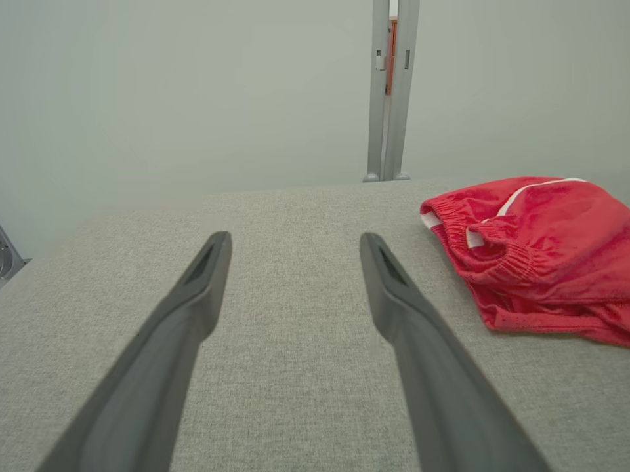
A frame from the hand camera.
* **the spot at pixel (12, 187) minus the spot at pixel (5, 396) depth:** 511 mm
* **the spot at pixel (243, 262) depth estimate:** 301 mm
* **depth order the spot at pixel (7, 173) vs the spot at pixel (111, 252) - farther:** The spot at pixel (7, 173)
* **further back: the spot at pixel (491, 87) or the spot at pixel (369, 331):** The spot at pixel (491, 87)
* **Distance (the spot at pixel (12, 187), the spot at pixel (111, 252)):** 663 mm
